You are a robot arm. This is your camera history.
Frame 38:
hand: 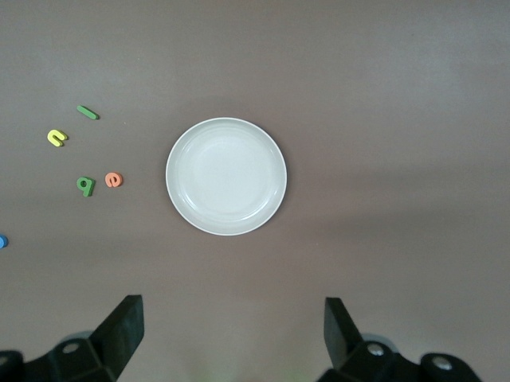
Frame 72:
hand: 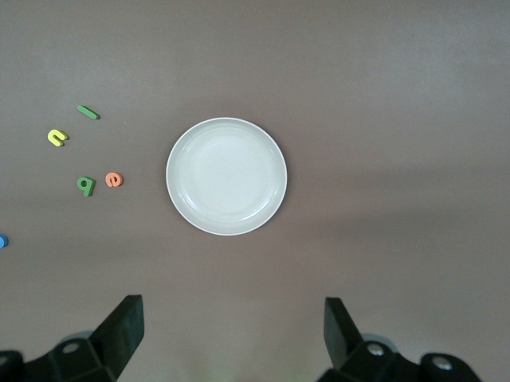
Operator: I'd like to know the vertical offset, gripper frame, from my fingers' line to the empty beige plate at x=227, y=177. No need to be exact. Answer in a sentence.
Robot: Go 4 centimetres up.
